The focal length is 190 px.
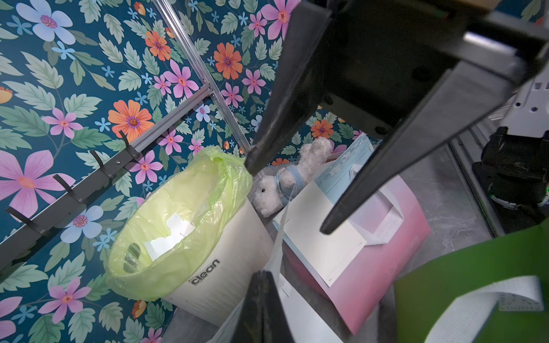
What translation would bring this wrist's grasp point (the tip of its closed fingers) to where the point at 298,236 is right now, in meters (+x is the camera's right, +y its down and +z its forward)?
(0.053, 0.044, 0.209)

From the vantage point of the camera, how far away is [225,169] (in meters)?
0.35

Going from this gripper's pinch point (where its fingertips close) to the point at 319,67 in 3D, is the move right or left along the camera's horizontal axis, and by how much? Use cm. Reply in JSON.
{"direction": "right", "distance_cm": 2.9}

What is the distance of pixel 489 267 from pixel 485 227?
276mm

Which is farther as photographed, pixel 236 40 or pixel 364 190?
pixel 236 40

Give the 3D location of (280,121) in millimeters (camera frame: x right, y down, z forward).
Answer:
(8, -25, 101)

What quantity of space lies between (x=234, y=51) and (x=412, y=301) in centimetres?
79.8

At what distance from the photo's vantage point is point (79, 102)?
464 mm

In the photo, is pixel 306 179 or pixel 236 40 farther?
pixel 236 40

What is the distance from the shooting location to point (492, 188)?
0.38m

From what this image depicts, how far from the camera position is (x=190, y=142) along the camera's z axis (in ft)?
2.35

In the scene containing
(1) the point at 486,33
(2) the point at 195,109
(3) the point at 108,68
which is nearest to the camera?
(1) the point at 486,33

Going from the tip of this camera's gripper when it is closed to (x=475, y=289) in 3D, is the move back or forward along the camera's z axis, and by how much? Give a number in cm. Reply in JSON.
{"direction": "forward", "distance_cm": 8.9}

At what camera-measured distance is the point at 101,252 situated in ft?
1.53

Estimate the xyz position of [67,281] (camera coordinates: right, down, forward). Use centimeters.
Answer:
(-42.8, 22.2, 41.5)

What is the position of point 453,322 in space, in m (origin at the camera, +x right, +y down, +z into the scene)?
(0.168, 0.125, 0.171)

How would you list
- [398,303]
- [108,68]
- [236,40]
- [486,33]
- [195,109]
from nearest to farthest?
[486,33] < [398,303] < [108,68] < [236,40] < [195,109]

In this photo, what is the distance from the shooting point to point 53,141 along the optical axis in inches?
16.50

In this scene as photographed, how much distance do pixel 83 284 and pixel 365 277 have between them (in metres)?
0.59

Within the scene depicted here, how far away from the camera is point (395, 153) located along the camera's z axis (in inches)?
3.19

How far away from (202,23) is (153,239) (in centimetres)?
68.4

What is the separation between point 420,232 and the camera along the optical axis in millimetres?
365

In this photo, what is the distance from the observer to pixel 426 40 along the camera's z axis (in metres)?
0.08

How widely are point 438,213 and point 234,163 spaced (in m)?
0.46

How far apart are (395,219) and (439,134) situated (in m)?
0.31

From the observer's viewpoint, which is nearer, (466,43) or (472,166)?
(466,43)

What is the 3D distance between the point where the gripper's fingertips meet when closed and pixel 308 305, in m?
0.11
